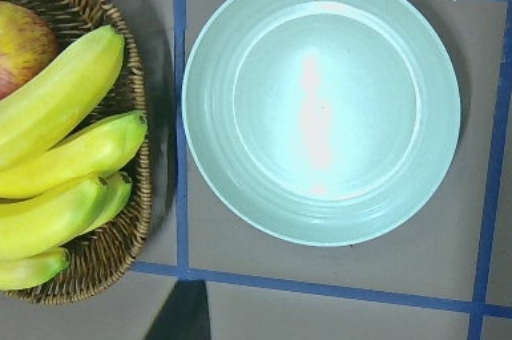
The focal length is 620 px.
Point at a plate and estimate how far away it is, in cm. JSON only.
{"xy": [322, 98], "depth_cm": 44.6}
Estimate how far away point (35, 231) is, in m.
0.42
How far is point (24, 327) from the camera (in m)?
0.55
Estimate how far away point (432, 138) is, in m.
0.43
